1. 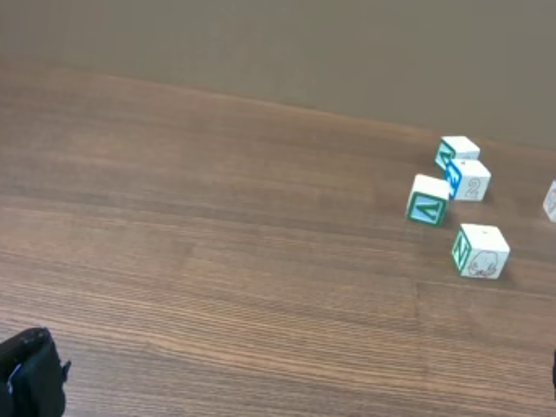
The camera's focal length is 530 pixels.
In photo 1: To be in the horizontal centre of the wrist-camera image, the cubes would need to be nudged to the left.
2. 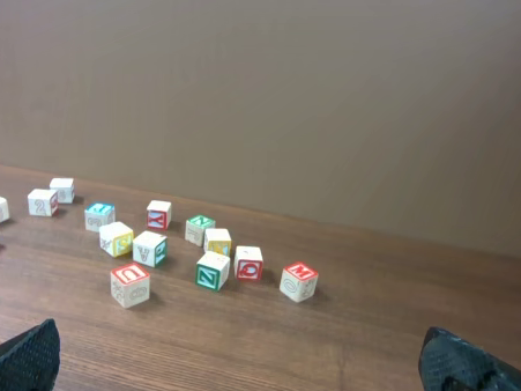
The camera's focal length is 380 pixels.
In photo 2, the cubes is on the left.
